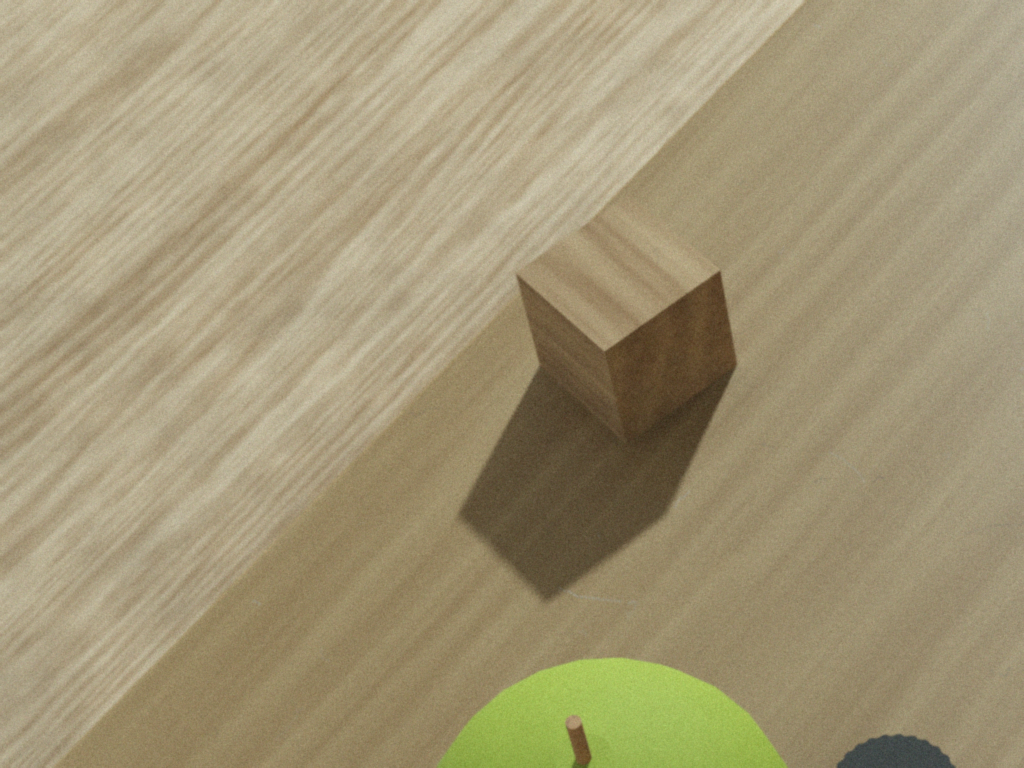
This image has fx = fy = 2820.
Query: Could you estimate how far the block located at (628,318) is from the camera? I need it in inches. Digits only.
Result: 20.7
Query: What's the distance from my viewpoint to pixel (366,248)? I need it in inches. Digits only.
Result: 67.2
Query: Which sits closer to the camera, pixel (493,739) or pixel (584,202), in this frame?
Result: pixel (493,739)
Query: What depth would a depth sensor at the camera report for pixel (544,701)? I need it in inches. Digits only.
Result: 17.4
Query: Taking 30 inches as the threshold, is pixel (383,212) beyond it from the camera? True or false?
Result: true
Query: Estimate the distance between the camera and pixel (142,276). I need it in inches. Digits only.
Result: 67.9
